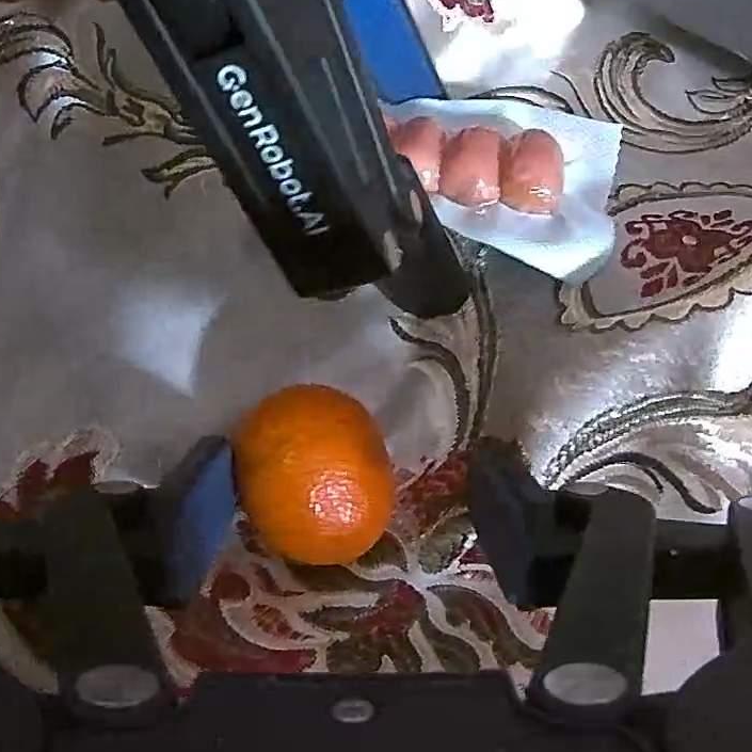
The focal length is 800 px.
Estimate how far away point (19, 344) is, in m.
0.167
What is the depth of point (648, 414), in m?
0.165
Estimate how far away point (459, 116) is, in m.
0.220
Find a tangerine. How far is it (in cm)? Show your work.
Pixel: (315, 472)
Edge pixels: (291, 387), (336, 566)
Apparent span = sqrt((336 - 291)^2 + (566 - 387)^2) = 185 px
True span ≈ 3.6 cm
Depth = focal length * true span / apparent span = 800 * 3.6 / 185 = 15.6 cm
